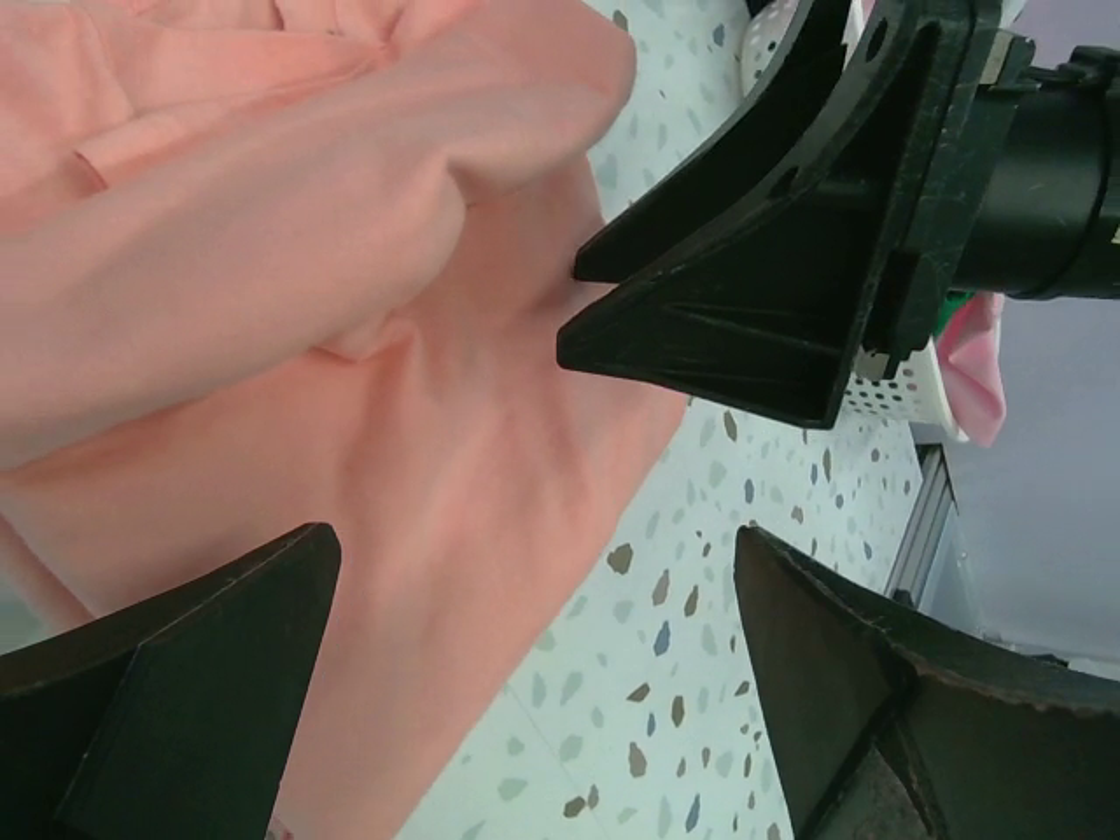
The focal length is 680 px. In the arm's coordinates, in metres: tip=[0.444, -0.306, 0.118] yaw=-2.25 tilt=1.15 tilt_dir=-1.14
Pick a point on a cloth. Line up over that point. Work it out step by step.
Cloth: pixel (970, 340)
Where the gripper would land: (373, 529)
Gap right in the image ~ 0.404 m
Gap up in the image ~ 0.118 m
Image right, in the arm's axes = (cos(yaw), sin(yaw)) = (cos(-2.25), sin(-2.25)) = (-0.628, -0.778)
Image up, in the arm's axes = (-sin(yaw), cos(yaw)) = (0.778, -0.628)
Move = gap right * image right + gap up * image up = 0.404 * (-0.628, -0.778) + 0.118 * (0.778, -0.628) = (-0.162, -0.388) m
Target = tip + move = (0.444, -0.306) + (-0.162, -0.388) = (0.282, -0.694) m
Distance to move = sqrt((-0.162)**2 + (-0.388)**2) = 0.420 m
Lined up before moving (within 0.02 m)? 0.420 >= 0.02, so no
